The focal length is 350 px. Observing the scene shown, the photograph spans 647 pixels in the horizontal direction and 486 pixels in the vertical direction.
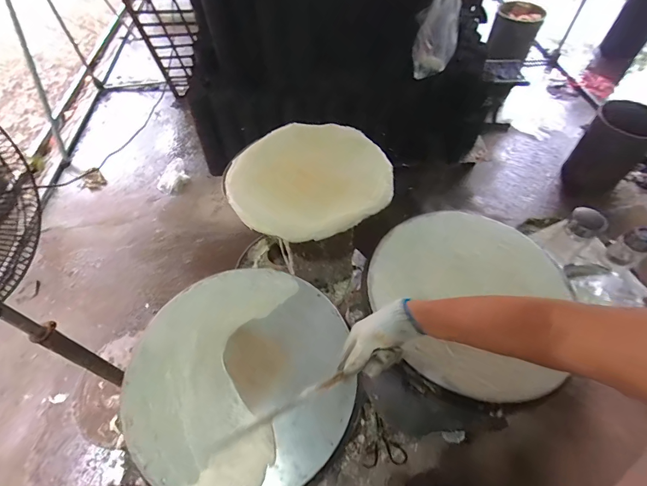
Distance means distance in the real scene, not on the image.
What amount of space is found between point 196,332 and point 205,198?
4.665 ft

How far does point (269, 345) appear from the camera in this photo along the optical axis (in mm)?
640

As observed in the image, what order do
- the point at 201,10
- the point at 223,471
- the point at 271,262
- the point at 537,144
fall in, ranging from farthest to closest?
the point at 537,144
the point at 201,10
the point at 271,262
the point at 223,471

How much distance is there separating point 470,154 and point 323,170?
1394 millimetres

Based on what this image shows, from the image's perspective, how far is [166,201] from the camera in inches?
77.07

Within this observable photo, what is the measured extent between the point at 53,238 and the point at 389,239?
188.3cm

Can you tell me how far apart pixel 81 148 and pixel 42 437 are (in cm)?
183.2

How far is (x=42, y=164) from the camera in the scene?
2.258 metres

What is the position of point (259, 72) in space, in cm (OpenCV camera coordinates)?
(-31.0, -82.7, 168.6)

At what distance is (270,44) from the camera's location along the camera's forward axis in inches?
61.46

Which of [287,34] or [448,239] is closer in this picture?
[448,239]

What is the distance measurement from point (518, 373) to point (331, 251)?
55.8cm

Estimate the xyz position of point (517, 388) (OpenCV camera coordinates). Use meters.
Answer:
(0.315, 0.236, 0.589)

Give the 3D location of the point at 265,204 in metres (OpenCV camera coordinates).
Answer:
(-0.130, -0.087, 0.787)

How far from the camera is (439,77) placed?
158.4 cm

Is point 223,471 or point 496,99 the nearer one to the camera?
point 223,471

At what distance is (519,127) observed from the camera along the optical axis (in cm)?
234.1

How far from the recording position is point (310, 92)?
66.53 inches

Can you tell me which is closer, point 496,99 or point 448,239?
point 448,239

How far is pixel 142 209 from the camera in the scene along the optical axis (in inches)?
77.08

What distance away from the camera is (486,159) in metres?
2.005

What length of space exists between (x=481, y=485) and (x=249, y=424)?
38.23 inches

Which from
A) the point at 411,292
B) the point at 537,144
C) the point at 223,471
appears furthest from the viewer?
the point at 537,144
